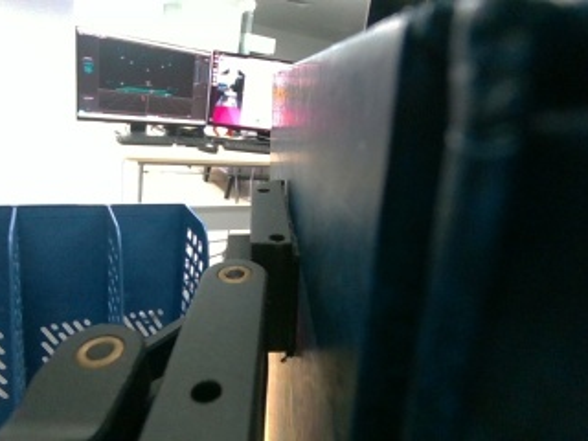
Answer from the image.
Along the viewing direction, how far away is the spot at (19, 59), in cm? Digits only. 140.6
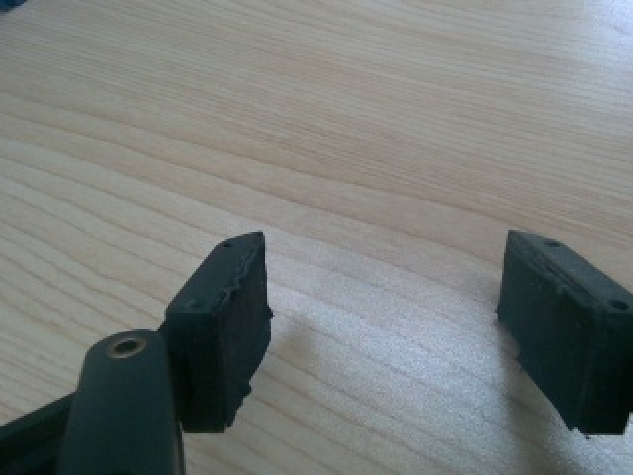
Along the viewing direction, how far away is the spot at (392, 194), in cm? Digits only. 13.3
